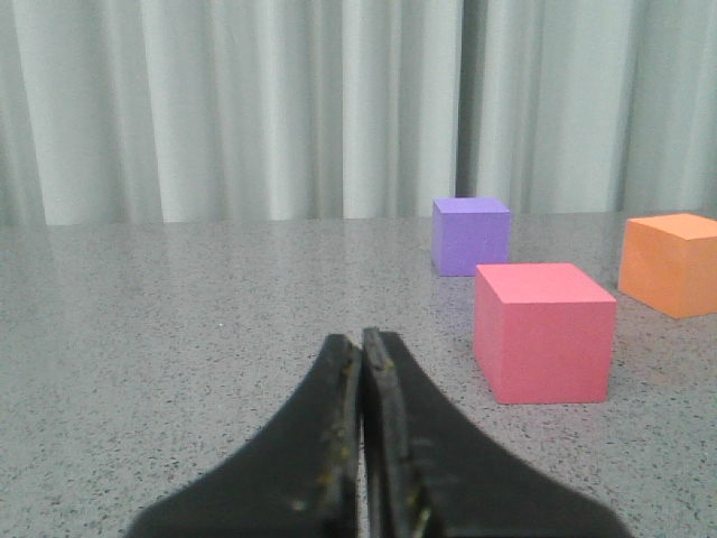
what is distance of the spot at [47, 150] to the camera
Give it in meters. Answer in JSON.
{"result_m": 0.660}
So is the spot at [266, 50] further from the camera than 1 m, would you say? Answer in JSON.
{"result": false}
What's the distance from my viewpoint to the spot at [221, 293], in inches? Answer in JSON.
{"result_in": 18.3}
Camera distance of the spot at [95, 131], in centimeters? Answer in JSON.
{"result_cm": 68.1}
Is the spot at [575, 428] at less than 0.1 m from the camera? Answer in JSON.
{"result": false}
